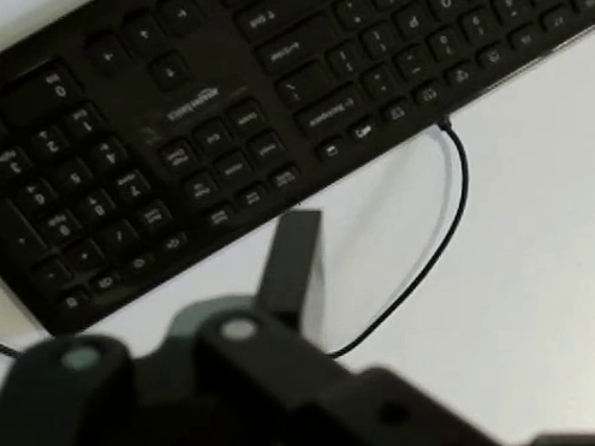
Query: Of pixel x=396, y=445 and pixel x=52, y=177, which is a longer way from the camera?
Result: pixel x=52, y=177
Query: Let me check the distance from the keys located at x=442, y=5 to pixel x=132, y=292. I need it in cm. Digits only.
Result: 21.3
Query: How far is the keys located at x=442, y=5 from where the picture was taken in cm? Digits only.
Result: 42.0
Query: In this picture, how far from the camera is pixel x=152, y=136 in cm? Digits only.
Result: 42.9
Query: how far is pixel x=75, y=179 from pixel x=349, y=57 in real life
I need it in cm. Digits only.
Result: 14.2
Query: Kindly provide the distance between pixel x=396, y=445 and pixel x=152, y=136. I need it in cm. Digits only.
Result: 35.5
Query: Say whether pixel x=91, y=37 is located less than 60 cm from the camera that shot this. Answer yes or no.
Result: yes
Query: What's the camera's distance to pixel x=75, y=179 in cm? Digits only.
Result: 42.9
